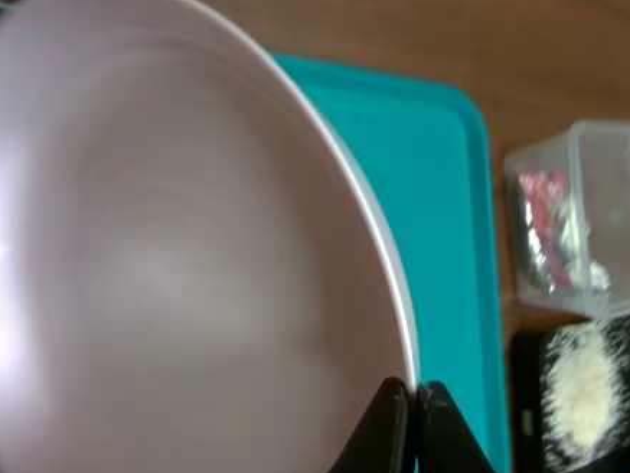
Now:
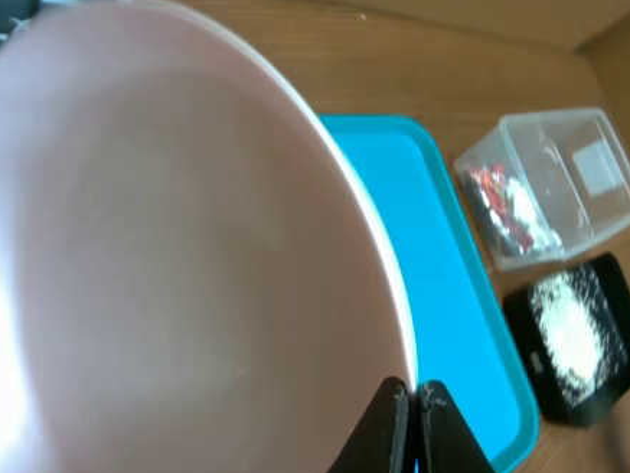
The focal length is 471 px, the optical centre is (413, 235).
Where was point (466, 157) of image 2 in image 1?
[522, 156]
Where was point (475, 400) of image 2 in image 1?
hidden
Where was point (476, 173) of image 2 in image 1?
[529, 179]
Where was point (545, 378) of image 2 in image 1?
[532, 442]
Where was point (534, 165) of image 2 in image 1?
[610, 180]
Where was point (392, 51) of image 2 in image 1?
[472, 0]
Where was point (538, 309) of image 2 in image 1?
[553, 355]
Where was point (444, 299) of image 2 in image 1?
[437, 321]
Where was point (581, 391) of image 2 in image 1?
[573, 460]
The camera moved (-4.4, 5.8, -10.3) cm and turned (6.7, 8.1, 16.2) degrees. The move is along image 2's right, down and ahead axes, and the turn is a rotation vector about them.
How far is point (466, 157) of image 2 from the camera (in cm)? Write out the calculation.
Same point in image 1: (522, 156)
Lens distortion: small
With the camera's turn undone = (522, 156) rotated by (-6.7, -8.1, -16.2) degrees = (436, 195)
Disparity in y = 195 - 157 = 38 px
Pixels from centre = 195 - 235 = -40 px
Depth = (focal length * move down - pixels from centre * move ahead) / disparity = (471 * 5.8 - (-40) * (-10.3)) / 38 = (2731.8 - 412) / 38 = 2319.8 / 38 = 61.0 cm
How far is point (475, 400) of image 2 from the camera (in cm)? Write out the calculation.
Same point in image 1: hidden, so can't triangulate
Estimated depth ≈ 50.8 cm
